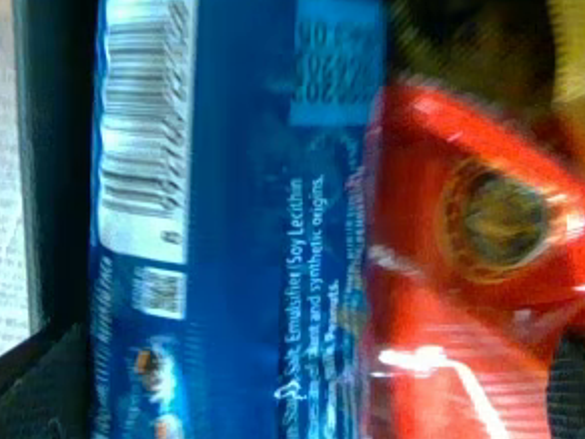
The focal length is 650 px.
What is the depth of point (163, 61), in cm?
9.7
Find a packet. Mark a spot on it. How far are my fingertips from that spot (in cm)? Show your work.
Where the fingertips would meet: pixel (308, 357), depth: about 9.5 cm
Packet: pixel (241, 35), depth: about 9.7 cm
Ahead = object depth - fingertip depth = 9.7 - 9.5 = 0.2 cm
Right of the fingertips: about -1.0 cm
Down from the fingertips: about -4.7 cm
Straight-line distance = sqrt(ahead^2 + right^2 + down^2) = sqrt(0.2^2 + (-1.0)^2 + (-4.7)^2) = 4.8 cm
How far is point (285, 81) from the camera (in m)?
0.097
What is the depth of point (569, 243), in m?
0.113
